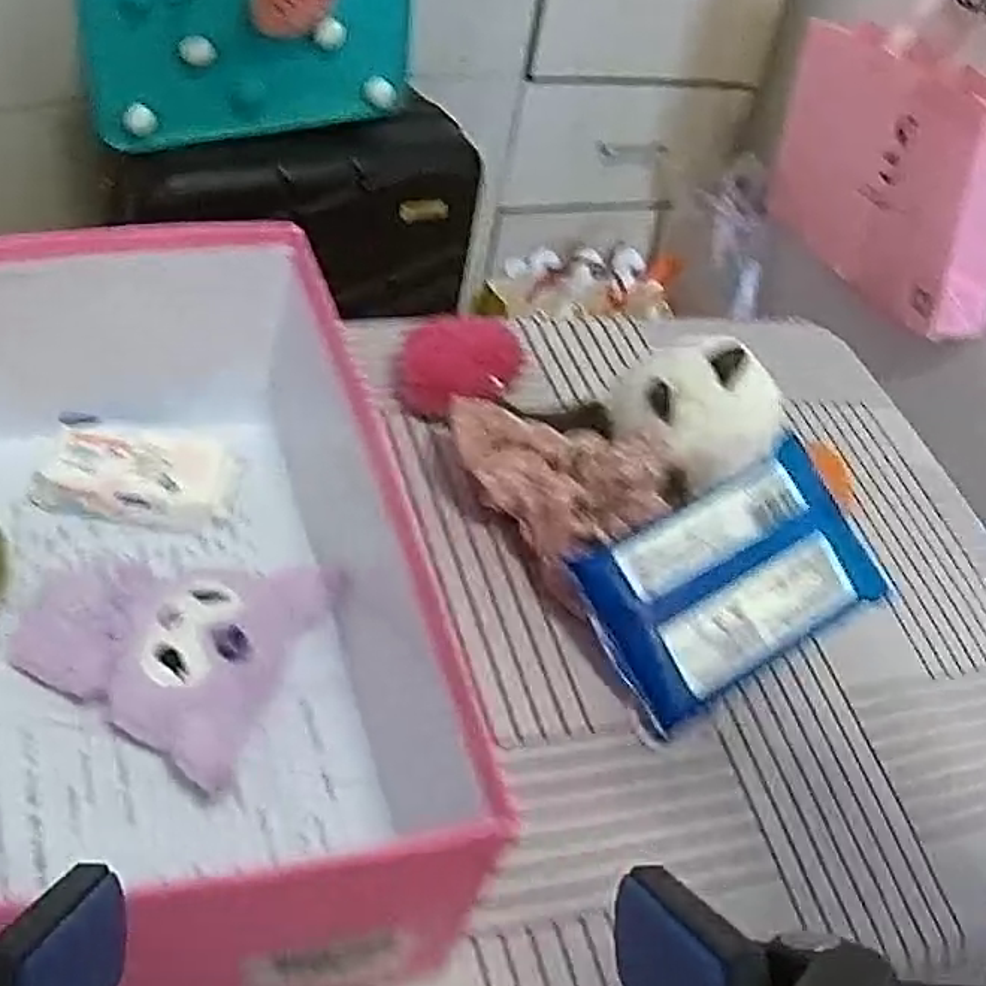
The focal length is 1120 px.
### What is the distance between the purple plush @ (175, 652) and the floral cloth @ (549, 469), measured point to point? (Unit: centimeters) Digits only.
19.3

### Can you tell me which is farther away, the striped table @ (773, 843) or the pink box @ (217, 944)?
striped table

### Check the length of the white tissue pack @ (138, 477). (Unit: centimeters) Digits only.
8.5

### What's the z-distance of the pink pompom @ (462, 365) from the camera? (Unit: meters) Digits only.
0.525

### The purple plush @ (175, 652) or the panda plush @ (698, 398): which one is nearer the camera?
purple plush

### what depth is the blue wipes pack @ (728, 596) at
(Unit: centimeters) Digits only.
44.4

